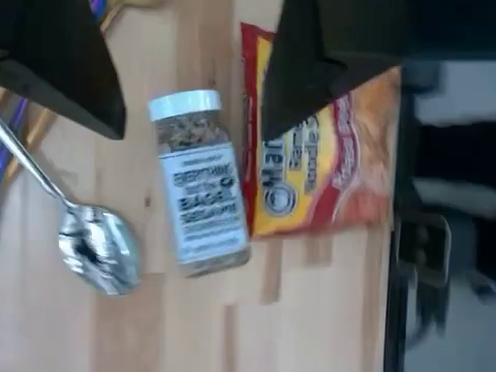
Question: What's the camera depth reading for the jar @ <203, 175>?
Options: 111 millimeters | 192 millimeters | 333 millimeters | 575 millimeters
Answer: 192 millimeters

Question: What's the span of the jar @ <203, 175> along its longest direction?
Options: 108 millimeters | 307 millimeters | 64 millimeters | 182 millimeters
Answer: 108 millimeters

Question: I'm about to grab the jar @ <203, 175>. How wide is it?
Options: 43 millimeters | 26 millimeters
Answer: 43 millimeters

